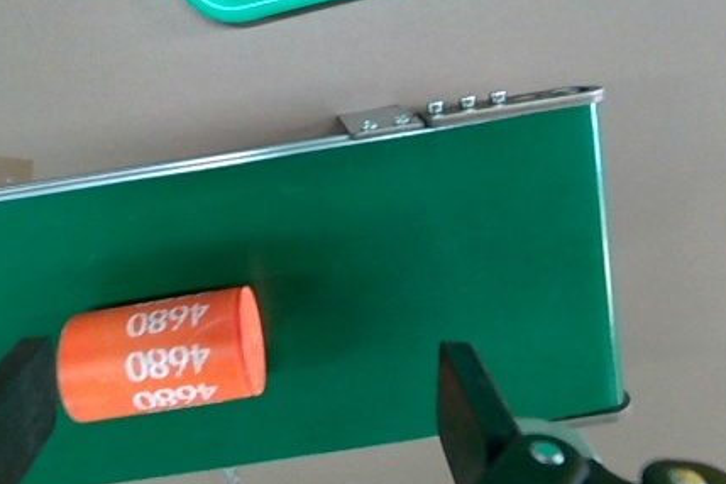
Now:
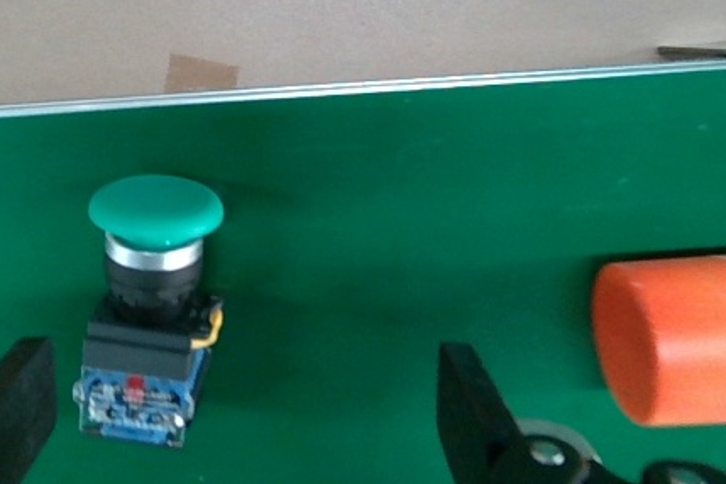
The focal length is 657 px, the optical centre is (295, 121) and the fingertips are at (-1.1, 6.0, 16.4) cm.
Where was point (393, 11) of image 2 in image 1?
[136, 107]
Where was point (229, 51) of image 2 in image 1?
[24, 149]
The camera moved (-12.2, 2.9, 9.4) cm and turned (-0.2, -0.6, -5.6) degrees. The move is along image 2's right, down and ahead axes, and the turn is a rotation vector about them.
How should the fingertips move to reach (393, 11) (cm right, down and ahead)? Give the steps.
Match in image 1: (136, 107)
Lens distortion: small
Corrected for the turn = (136, 107) rotated by (0.2, 0.6, 5.6) degrees = (145, 90)
Disparity in x = 145 - 393 = -248 px
Pixels from centre = 145 - 295 = -150 px
Depth = (focal length * move right - pixels from centre * move ahead) / disparity = (657 * (-12.2) - (-150) * 9.4) / (-248) = (-8015.4 - (-1410)) / (-248) = -6605.4 / (-248) = 26.6 cm
Right of the camera = (x - centre x) * depth / focal length = (393 - 295) * 26.6 / 657 = 4.0 cm
Down from the camera = (y - centre y) * depth / focal length = (11 - 121) * 26.6 / 657 = -4.5 cm
From the fingertips = (right, down, depth) - fingertips = (4.0, -4.5, 26.6) - (-1.1, 6.0, 16.4) = (5.1, -10.5, 10.2) cm
Between the fingers? no
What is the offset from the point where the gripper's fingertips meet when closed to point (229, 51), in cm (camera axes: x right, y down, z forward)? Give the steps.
Match in image 1: (24, 149)
Lens distortion: small
Corrected for the turn = (24, 149) rotated by (0.2, 0.6, 5.6) degrees = (31, 120)
Disparity in x = 31 - 229 = -198 px
Pixels from centre = 31 - 295 = -264 px
Depth = (focal length * move right - pixels from centre * move ahead) / disparity = (657 * (-12.2) - (-264) * 9.4) / (-198) = (-8015.4 - (-2481.6)) / (-198) = -5533.8 / (-198) = 27.9 cm
Right of the camera = (x - centre x) * depth / focal length = (229 - 295) * 27.9 / 657 = -2.8 cm
Down from the camera = (y - centre y) * depth / focal length = (51 - 121) * 27.9 / 657 = -3.0 cm
From the fingertips = (right, down, depth) - fingertips = (-2.8, -3.0, 27.9) - (-1.1, 6.0, 16.4) = (-1.7, -9.0, 11.5) cm
Between the fingers? no
